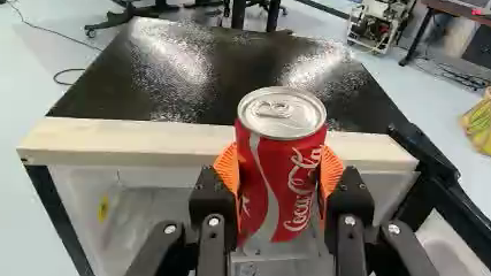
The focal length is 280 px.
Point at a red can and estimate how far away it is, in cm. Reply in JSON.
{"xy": [279, 170], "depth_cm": 17.9}
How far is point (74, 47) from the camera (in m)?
1.908
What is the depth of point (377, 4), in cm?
284.8
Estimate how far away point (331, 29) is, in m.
3.477
